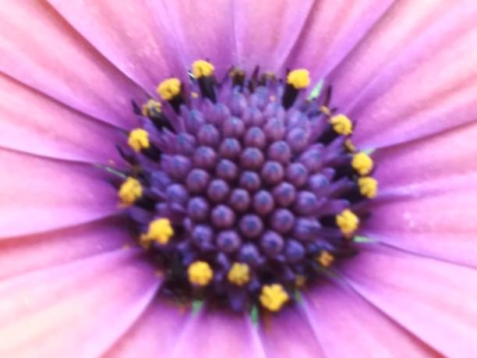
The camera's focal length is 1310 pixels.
> Q: distance between the point at [232, 306] and the flower center at [244, 186]? Answer in a sentence.
A string stretched from the point at [232, 306] to the flower center at [244, 186] would measure 0.6 cm.
> Q: distance between the point at [118, 75] and the point at [91, 171]? Answer in a sentence.
A string stretched from the point at [118, 75] to the point at [91, 171] would measure 0.6 cm.
> What is the distance between the camera and the flower center at [244, 186]? Answer in a sentence.
The flower center at [244, 186] has a depth from the camera of 6.6 cm.
> please estimate depth for the point at [118, 75]
Answer in a sentence.
In camera coordinates, the point at [118, 75] has a depth of 6.9 cm.
> From the camera, how far is the point at [468, 30]? Answer in a sentence.
The range from the camera to the point at [468, 30] is 6.9 cm.
> So how far away from us is the point at [232, 306] in this picture? Tell me briefly.
The point at [232, 306] is at a depth of 6.4 cm.
> Tell me the distance from the viewpoint to the point at [91, 171]. Answer in a sentence.
The camera sees the point at [91, 171] at a depth of 6.7 cm.
